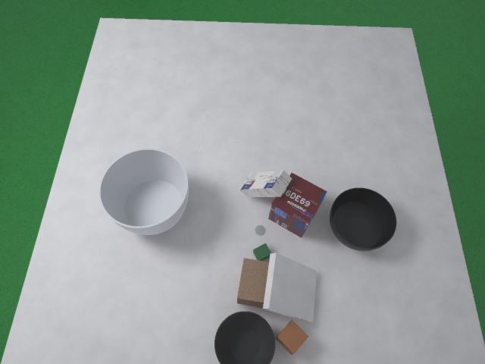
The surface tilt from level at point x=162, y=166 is 77 degrees.
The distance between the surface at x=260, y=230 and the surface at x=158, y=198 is 25.3 cm.
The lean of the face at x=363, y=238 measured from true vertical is 90 degrees.
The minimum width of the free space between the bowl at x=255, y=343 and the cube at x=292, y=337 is 0.6 cm.
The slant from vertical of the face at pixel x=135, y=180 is 19 degrees.
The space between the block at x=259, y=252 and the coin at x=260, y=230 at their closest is 2.6 cm.
